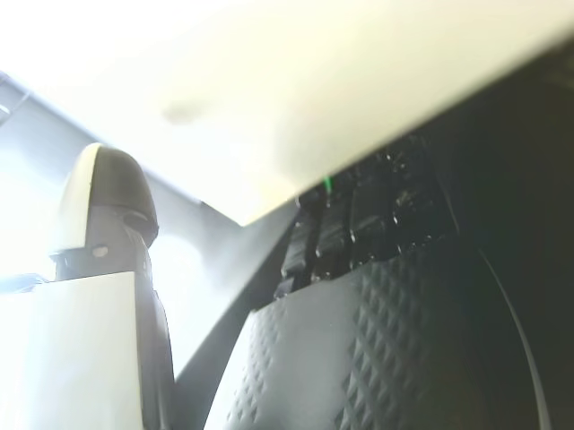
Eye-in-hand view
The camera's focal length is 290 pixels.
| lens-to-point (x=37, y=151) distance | 344 mm. |
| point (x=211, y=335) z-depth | 401 mm. |
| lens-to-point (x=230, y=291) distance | 409 mm. |
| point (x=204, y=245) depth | 400 mm. |
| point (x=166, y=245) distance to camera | 388 mm. |
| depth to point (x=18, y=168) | 337 mm. |
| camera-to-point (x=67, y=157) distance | 354 mm. |
